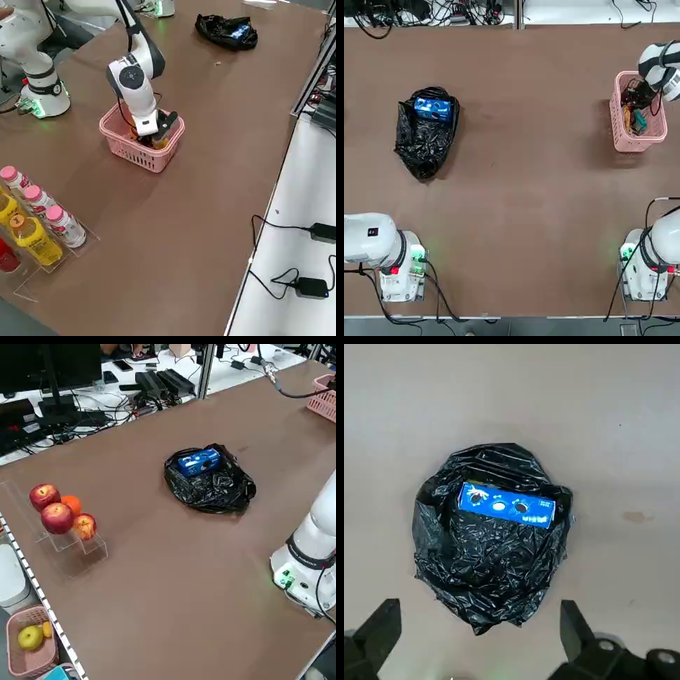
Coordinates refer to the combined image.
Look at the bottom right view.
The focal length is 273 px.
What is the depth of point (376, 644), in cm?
11.3
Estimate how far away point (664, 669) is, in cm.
8.4
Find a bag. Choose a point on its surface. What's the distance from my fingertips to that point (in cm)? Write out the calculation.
Where the fingertips would meet: at (482, 604), depth ≈ 15.6 cm
Bag: at (488, 575), depth ≈ 60.0 cm
Ahead = object depth − fingertip depth = 60.0 − 15.6 = 44.4 cm
Right of the fingertips ≈ -1.1 cm
Down from the fingertips ≈ 8.1 cm
Straight-line distance = √(ahead² + right² + down²) = √(44.4² + (-1.1)² + 8.1²) = 45.1 cm
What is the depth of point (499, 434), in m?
0.535
